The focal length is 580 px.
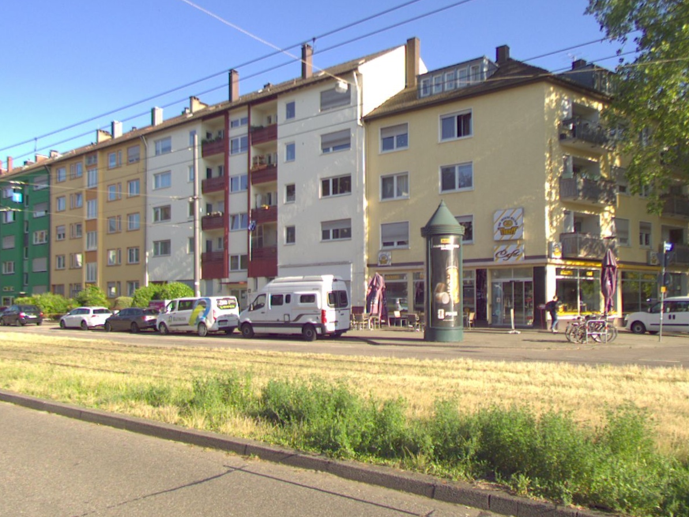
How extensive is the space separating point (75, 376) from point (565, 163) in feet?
88.1

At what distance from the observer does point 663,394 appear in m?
8.07

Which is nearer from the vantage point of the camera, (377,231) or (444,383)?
(444,383)

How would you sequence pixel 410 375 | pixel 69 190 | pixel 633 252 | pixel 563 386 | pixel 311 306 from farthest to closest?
pixel 69 190 → pixel 633 252 → pixel 311 306 → pixel 410 375 → pixel 563 386

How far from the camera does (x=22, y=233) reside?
206 ft

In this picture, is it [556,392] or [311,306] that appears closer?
[556,392]

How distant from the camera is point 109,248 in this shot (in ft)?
169

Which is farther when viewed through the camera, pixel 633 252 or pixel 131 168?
pixel 131 168

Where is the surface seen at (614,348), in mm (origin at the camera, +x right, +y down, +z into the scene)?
(9425, 3055, 20173)

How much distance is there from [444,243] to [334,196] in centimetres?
1834

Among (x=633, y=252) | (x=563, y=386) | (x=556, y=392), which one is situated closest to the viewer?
(x=556, y=392)

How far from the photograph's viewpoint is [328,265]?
36028 mm

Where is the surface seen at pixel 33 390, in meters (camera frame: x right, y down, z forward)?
(-5.06, 2.08, 9.17)

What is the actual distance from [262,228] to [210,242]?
6.71 m

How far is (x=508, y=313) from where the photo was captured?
32.5 metres

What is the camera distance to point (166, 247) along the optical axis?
1866 inches

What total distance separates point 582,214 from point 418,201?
8.81 meters

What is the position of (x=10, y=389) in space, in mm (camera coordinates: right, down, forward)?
(-5542, 2098, 9336)

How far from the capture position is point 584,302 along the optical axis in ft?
107

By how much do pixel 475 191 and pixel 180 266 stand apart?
24.8 meters

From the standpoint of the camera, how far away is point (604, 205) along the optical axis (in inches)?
1229

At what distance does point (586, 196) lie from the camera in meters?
29.7

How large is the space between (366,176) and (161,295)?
708 inches
